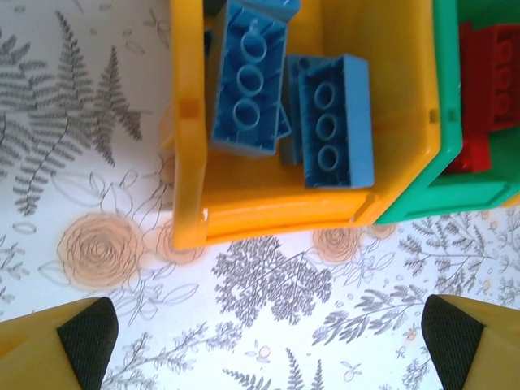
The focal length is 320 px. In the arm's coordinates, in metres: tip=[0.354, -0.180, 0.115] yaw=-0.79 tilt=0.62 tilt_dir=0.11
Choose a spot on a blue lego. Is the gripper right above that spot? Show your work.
Blue lego: pixel (335, 88)
Where the gripper would land: (198, 259)
Gap right in the picture ≈ 0.057 m
Gap up in the picture ≈ 0.089 m
Picture right, in the arm's axes = (cos(yaw), sin(yaw)) = (cos(-0.79), sin(-0.79)) = (0.704, -0.710)
Picture up, in the arm's axes = (-sin(yaw), cos(yaw)) = (0.710, 0.704)
Move = gap right × picture right + gap up × picture up = 0.057 × (0.704, -0.710) + 0.089 × (0.710, 0.704) = (0.103, 0.022) m
Goal = tip + move = (0.354, -0.180) + (0.103, 0.022) = (0.457, -0.158) m
Distance to move = √(0.103² + 0.022²) = 0.105 m
Lined up (within 0.02 m)? 0.105 ≥ 0.02, so no
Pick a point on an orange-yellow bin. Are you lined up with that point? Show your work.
Orange-yellow bin: pixel (230, 197)
Where the gripper would land: (198, 259)
Gap right in the picture ≈ 0.008 m
Gap up in the picture ≈ 0.035 m
Picture right, in the arm's axes = (cos(yaw), sin(yaw)) = (cos(-0.79), sin(-0.79)) = (0.704, -0.710)
Picture up, in the arm's axes = (-sin(yaw), cos(yaw)) = (0.710, 0.704)
Move = gap right × picture right + gap up × picture up = 0.008 × (0.704, -0.710) + 0.035 × (0.710, 0.704) = (0.030, 0.019) m
Goal = tip + move = (0.354, -0.180) + (0.030, 0.019) = (0.384, -0.161) m
Distance to move = √(0.030² + 0.019²) = 0.036 m
Lined up (within 0.02 m)? 0.036 ≥ 0.02, so no
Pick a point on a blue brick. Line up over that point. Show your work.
Blue brick: pixel (248, 38)
Where the gripper would land: (198, 259)
Gap right in the picture ≈ 0.014 m
Gap up in the picture ≈ 0.109 m
Picture right, in the arm's axes = (cos(yaw), sin(yaw)) = (cos(-0.79), sin(-0.79)) = (0.704, -0.710)
Picture up, in the arm's axes = (-sin(yaw), cos(yaw)) = (0.710, 0.704)
Move = gap right × picture right + gap up × picture up = 0.014 × (0.704, -0.710) + 0.109 × (0.710, 0.704) = (0.087, 0.067) m
Goal = tip + move = (0.354, -0.180) + (0.087, 0.067) = (0.441, -0.113) m
Distance to move = √(0.087² + 0.067²) = 0.110 m
Lined up before the move (within 0.02 m)? 0.110 ≥ 0.02, so no
